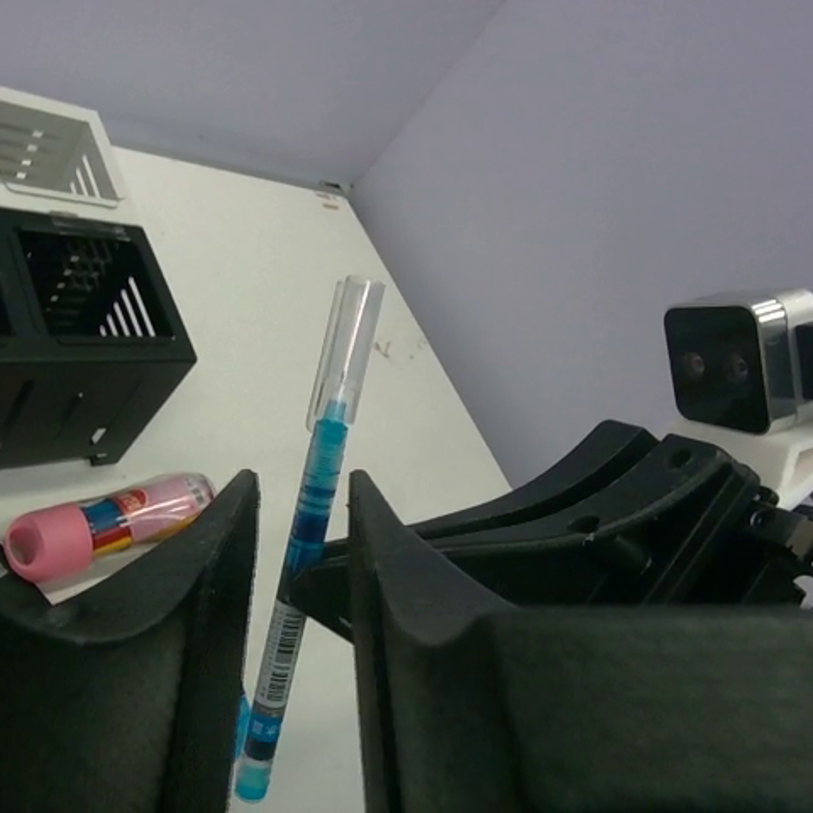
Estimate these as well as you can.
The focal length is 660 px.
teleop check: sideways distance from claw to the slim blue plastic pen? Right: 15 millimetres
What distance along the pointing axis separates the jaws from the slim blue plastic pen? Approx. 56 millimetres
